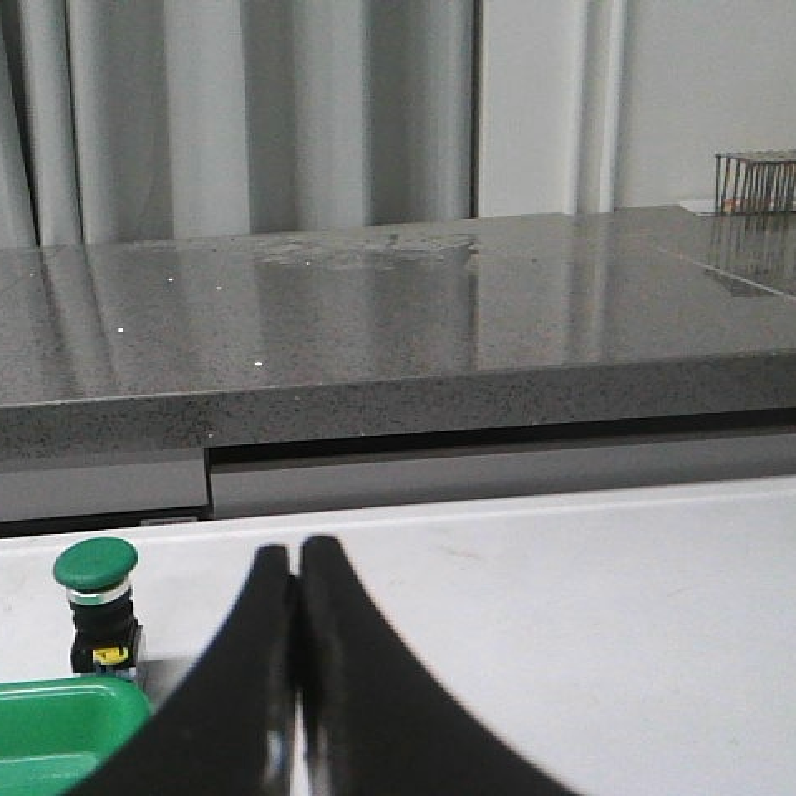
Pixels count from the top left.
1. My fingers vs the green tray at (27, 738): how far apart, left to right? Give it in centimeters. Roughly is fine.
12 cm left
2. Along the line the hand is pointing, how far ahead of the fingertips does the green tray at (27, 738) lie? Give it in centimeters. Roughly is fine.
About 19 cm
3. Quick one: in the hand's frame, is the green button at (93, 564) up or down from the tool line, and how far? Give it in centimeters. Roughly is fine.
14 cm down
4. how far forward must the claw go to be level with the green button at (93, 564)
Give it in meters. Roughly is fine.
About 0.23 m
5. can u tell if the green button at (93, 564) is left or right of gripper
Left
